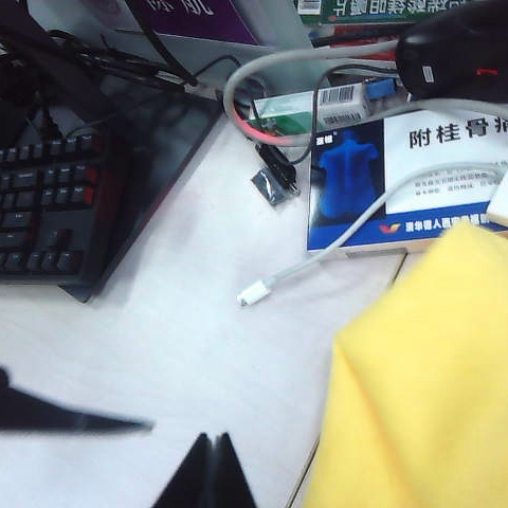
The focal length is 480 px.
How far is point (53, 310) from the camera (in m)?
0.44
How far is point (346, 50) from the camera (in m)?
0.33
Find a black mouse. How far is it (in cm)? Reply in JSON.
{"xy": [490, 50], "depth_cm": 27.5}
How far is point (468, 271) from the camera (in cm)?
25.3
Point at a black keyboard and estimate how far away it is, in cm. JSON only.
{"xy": [24, 214], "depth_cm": 43.4}
